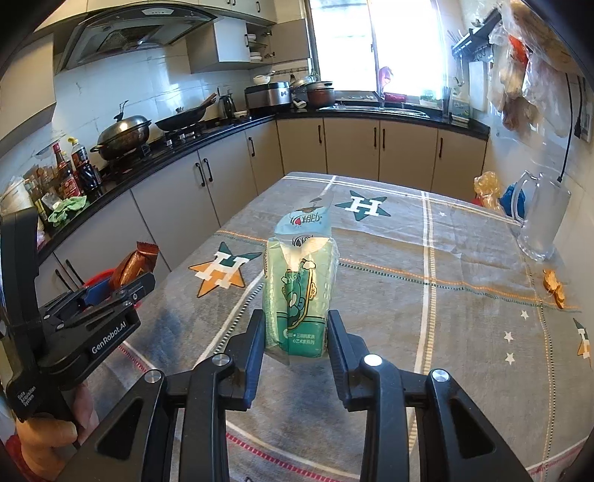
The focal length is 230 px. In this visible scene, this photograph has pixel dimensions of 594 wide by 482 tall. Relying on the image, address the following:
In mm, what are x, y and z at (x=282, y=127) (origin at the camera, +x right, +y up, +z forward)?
(-99, 821, 1510)

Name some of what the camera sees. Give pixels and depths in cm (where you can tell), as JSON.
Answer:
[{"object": "worktop", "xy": [428, 304], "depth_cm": 22.9}, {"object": "orange wrapper scrap", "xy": [553, 288]}, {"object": "green-and-white tissue pack", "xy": [297, 293], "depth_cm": 11.5}, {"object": "clear plastic jug", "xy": [542, 222]}]

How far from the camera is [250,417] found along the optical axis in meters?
0.152

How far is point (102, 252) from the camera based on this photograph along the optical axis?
2.022 ft

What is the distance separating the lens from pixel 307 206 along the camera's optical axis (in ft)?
1.397

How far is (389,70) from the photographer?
1.197 metres

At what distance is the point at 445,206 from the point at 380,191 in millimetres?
145

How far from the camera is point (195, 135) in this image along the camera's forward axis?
1095 millimetres

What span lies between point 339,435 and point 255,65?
2.284 meters

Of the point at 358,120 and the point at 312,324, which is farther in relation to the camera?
the point at 358,120

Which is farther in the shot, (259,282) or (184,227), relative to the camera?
(184,227)

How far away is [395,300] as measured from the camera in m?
0.241

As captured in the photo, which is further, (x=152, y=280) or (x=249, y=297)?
(x=249, y=297)

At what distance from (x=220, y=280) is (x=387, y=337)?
0.218 m

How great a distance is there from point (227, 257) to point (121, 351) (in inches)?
8.19

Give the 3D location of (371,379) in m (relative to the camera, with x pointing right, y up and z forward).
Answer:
(0.026, -0.048, 0.066)

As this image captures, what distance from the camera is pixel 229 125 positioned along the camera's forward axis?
1.241 m

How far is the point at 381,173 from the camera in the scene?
55.23 inches
